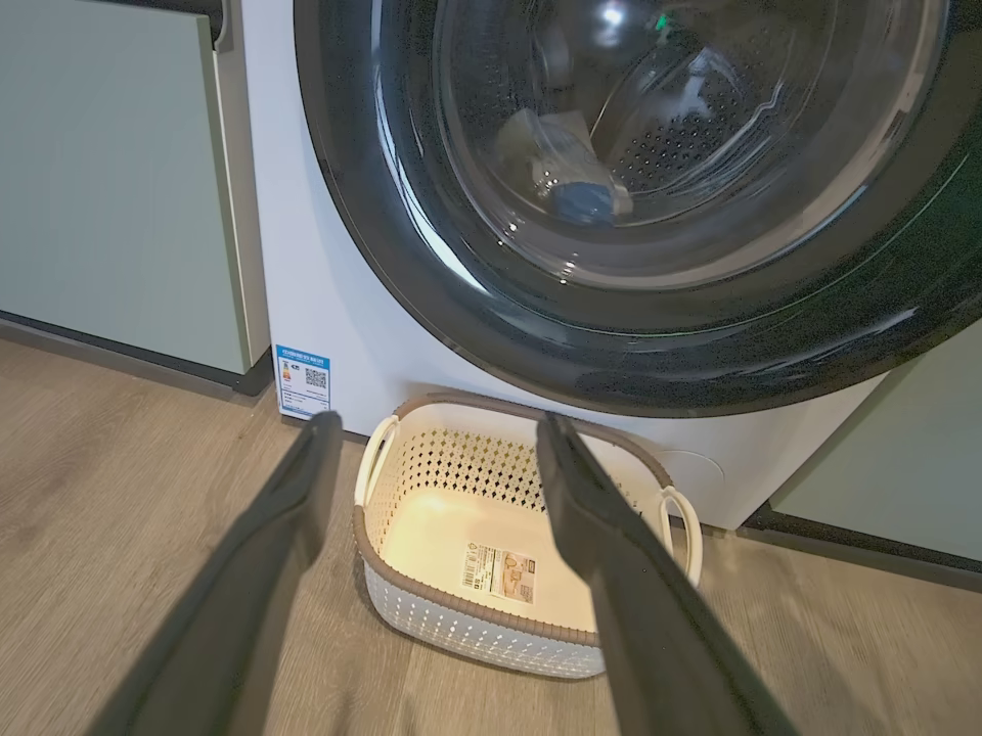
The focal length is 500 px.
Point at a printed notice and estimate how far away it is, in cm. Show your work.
Location: (499, 570)
Edges: (464, 564), (534, 580)
Size in the image = sqrt((534 - 464)**2 + (580 - 564)**2) = 72 px
Actual size ~ 7.7 cm
Distance from the camera = focal length * actual size / size in the image = 500 * 7.7 / 72 = 53.5 cm
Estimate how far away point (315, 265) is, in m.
0.493
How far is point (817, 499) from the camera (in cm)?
53.7
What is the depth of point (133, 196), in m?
0.488
